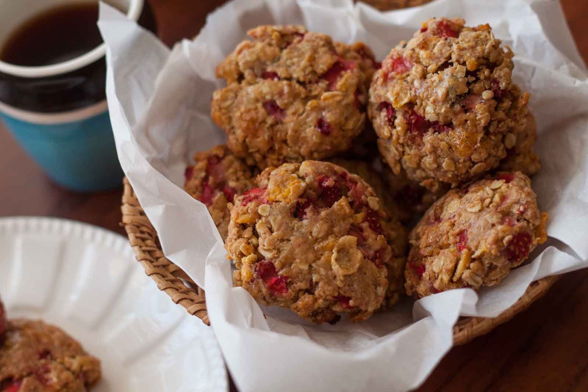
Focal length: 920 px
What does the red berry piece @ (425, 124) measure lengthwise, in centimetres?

1.8 cm

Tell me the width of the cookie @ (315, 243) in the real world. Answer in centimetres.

6.9 cm

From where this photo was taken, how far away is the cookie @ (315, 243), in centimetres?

35.1 cm

